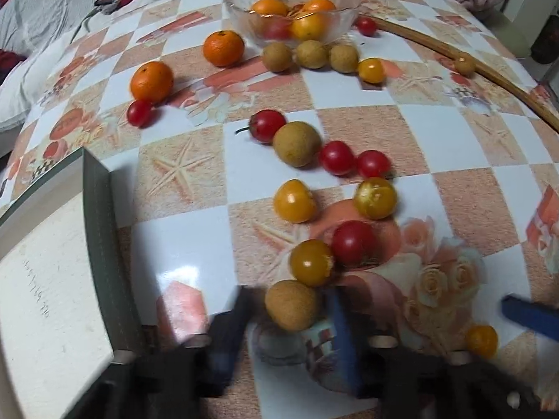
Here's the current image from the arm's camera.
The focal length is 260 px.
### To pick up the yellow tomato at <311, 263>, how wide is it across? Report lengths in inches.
0.8 in, roughly.

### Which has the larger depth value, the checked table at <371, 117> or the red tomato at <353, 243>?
The farther one is the checked table.

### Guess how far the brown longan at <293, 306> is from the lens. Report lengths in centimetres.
Roughly 10.6 cm from the viewpoint.

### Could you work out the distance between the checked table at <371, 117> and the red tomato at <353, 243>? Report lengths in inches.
Roughly 4.0 in.

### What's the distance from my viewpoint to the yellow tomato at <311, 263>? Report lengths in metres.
0.112 m or so.

